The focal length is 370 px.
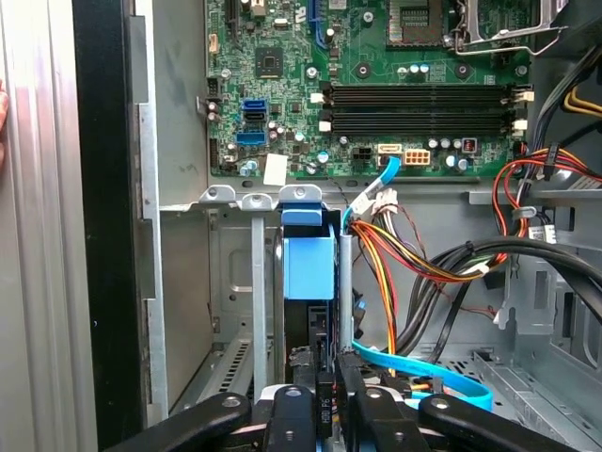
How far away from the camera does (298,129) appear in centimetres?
29.1

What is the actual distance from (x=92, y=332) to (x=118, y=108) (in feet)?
0.28

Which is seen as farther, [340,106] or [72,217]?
[72,217]

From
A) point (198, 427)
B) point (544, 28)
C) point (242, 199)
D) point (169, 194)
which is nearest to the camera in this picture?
point (198, 427)

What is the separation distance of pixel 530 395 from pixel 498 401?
0.03m

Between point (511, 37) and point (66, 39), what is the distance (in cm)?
35.0

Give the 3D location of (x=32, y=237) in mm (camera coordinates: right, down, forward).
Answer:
(-237, 6, 325)

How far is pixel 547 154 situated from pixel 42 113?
1.304ft

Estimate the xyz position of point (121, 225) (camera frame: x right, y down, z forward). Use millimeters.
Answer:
(-68, -2, 141)

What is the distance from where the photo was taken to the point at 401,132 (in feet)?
0.94

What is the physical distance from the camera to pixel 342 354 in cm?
15.5

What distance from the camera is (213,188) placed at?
0.509 ft

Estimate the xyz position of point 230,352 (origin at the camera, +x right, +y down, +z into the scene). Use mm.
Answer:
(-54, 93, 284)

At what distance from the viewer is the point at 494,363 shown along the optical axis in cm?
30.3

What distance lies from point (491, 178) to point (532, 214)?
52mm

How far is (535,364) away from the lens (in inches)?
10.88

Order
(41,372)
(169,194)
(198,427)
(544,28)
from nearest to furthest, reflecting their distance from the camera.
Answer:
(198,427)
(169,194)
(544,28)
(41,372)

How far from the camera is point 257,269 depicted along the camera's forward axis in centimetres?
16.2

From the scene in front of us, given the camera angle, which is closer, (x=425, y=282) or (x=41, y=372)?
(x=425, y=282)

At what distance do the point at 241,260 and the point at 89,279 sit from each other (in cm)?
17.8

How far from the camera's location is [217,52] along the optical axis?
0.29 meters

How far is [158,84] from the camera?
20.8 cm

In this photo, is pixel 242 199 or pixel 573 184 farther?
pixel 573 184
